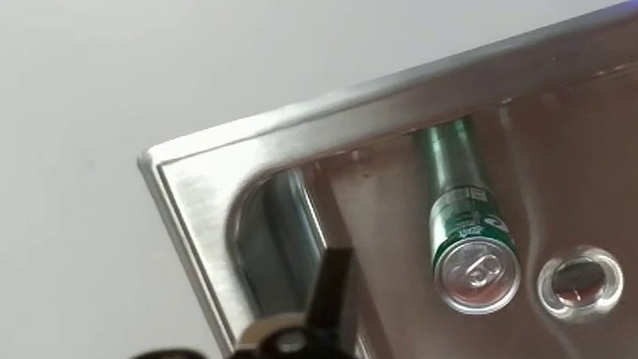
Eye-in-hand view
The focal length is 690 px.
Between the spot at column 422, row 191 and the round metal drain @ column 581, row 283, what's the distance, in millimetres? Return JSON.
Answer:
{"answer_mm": 148}
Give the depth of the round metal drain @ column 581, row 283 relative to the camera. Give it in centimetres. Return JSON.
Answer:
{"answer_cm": 52.4}
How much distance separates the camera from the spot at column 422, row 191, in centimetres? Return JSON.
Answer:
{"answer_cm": 52.2}
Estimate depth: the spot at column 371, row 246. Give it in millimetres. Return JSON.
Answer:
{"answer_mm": 539}
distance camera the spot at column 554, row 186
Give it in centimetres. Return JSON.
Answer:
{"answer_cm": 50.8}
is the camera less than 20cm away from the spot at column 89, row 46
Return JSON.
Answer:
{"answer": false}
